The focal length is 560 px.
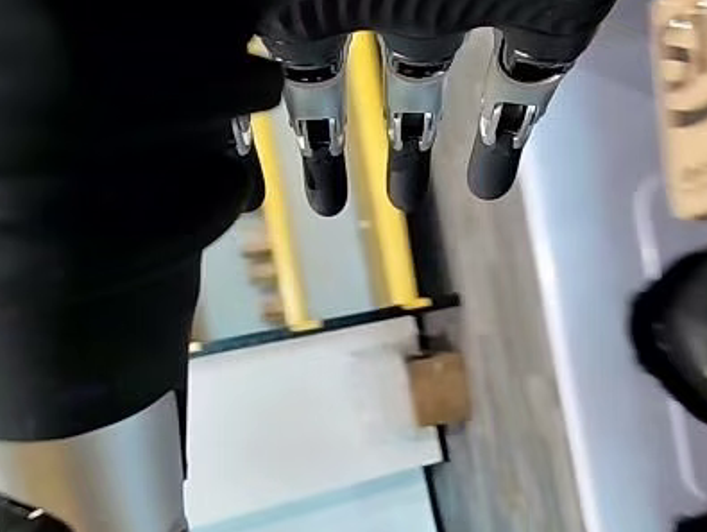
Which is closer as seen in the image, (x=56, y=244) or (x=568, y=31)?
(x=56, y=244)

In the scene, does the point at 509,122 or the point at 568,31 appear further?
the point at 509,122

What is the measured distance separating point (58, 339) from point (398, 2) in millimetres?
60

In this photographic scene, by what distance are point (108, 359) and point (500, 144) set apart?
0.124 metres

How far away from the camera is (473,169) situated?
0.178 meters

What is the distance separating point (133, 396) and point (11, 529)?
2.6cm

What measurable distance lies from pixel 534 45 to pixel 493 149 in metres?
0.051

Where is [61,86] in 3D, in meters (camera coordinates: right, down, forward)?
(-0.025, -0.015, 0.052)

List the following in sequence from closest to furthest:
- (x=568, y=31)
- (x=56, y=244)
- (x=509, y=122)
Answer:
(x=56, y=244)
(x=568, y=31)
(x=509, y=122)

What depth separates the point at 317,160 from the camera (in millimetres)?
189

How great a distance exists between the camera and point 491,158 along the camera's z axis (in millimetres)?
167

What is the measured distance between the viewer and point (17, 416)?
6.8 centimetres

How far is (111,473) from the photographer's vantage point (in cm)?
7.6

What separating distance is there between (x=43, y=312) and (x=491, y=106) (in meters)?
0.122

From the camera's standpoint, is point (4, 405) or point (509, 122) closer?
point (4, 405)

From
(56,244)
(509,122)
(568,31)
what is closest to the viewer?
(56,244)

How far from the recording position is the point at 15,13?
1.89 inches

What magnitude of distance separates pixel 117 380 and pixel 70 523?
0.024m

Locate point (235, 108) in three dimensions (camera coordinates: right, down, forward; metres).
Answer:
(-0.013, -0.017, 0.065)

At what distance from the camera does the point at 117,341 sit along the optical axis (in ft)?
0.220

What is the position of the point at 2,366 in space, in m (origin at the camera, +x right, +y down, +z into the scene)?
(-0.039, 0.011, 0.064)

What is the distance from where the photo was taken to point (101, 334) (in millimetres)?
66

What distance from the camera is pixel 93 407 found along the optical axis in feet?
0.229
